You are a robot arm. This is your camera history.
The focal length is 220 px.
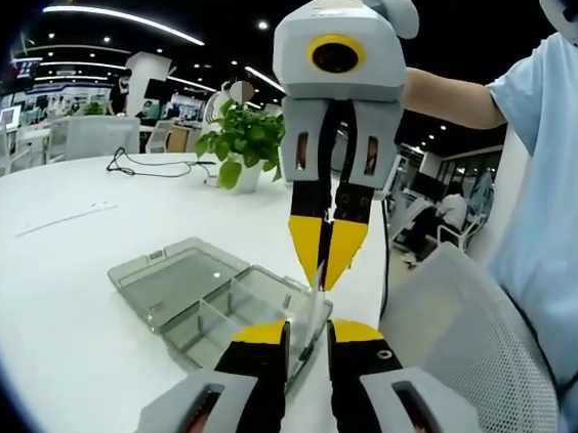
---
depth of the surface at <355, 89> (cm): 10.9
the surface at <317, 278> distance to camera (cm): 12.7
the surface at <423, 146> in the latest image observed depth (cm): 485.5
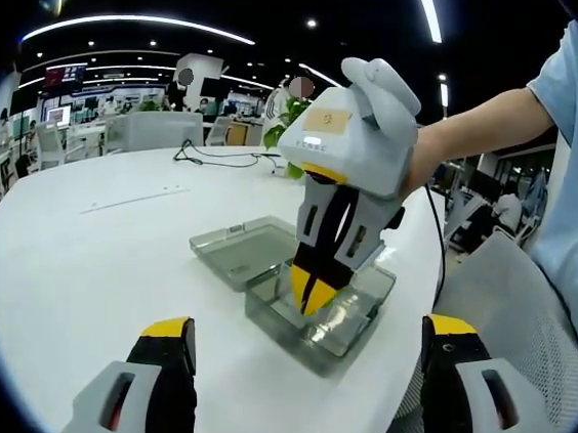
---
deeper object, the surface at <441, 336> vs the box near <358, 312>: box near <358, 312>
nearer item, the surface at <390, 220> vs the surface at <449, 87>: surface at <390, 220>
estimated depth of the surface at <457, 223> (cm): 106.9
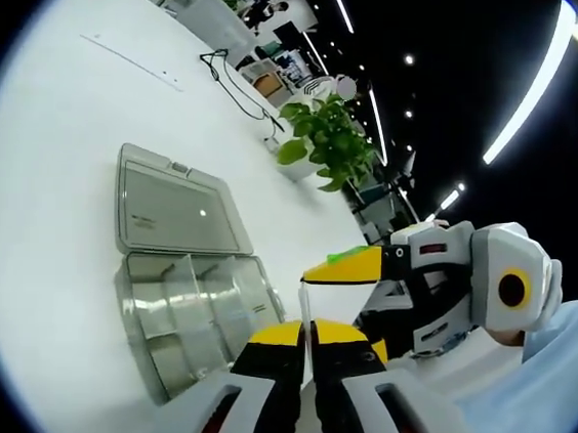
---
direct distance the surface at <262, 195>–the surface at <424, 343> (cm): 40.8
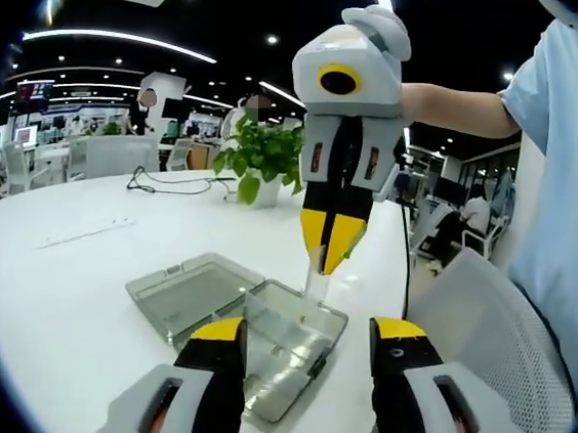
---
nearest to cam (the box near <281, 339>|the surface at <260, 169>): box near <281, 339>
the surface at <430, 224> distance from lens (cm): 112.9
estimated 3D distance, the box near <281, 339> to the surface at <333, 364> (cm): 7.1
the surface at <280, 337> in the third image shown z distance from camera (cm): 8.5
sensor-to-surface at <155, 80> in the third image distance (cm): 28.7
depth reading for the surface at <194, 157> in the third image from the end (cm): 82.5
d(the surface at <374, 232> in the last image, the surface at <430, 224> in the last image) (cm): 69.2
